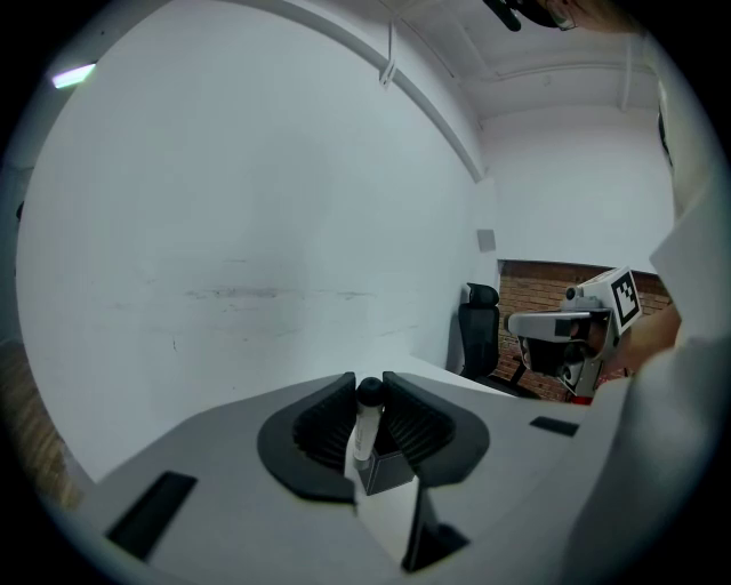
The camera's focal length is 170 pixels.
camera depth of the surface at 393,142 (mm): 562
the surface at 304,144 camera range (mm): 361
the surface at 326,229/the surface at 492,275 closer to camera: surface at 326,229
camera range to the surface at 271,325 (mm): 380
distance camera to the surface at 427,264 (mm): 792
